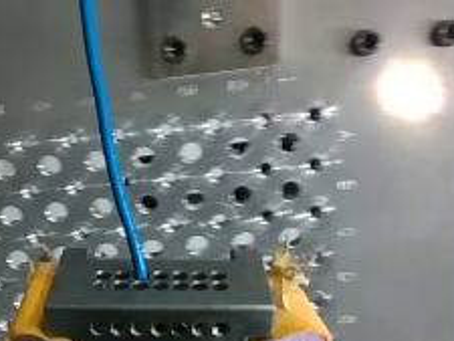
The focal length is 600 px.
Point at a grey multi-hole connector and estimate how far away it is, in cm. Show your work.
Pixel: (202, 303)
Edges: (51, 296), (271, 296)
Size in pixels = 271 − 51 = 220 px
Real size ≈ 4.3 cm
Distance from the camera = focal length × real size ÷ size in pixels = 600 × 4.3 ÷ 220 = 11.7 cm
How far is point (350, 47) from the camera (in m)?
0.24
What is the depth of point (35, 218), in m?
0.27
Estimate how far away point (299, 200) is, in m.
0.25
